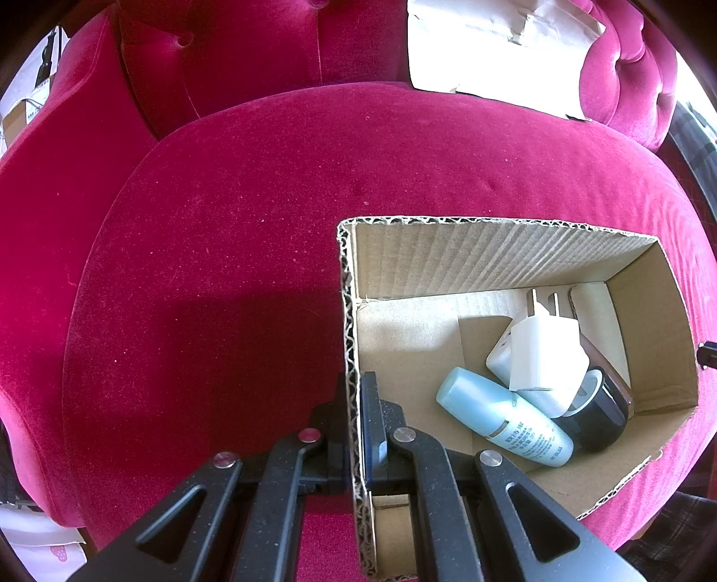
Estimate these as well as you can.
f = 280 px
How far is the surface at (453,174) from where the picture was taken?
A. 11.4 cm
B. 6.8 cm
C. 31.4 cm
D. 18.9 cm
D. 18.9 cm
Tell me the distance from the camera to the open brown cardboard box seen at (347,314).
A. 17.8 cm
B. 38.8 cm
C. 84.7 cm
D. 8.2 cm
D. 8.2 cm
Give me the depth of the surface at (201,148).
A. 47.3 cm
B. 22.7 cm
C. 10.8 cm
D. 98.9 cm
B. 22.7 cm
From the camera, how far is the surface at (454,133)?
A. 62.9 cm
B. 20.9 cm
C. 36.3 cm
B. 20.9 cm
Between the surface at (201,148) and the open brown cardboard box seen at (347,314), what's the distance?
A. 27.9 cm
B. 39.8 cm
A. 27.9 cm
